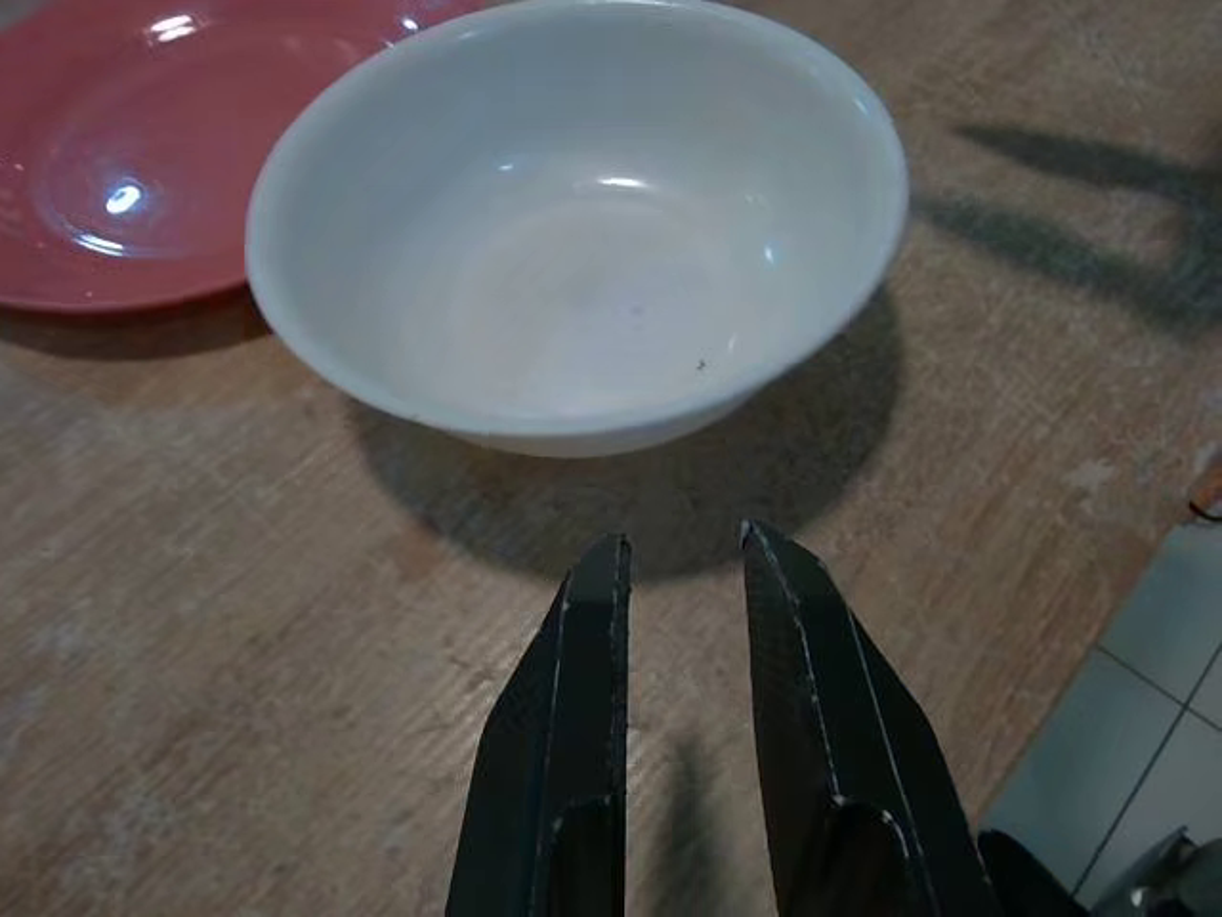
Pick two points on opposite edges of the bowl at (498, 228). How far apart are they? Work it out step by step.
Actual size ≈ 14.9 cm
Edges: (247, 228), (900, 228)
Apparent size = 900 - 247 = 653 px
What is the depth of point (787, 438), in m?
0.203
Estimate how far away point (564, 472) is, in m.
0.201
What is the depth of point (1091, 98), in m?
0.269
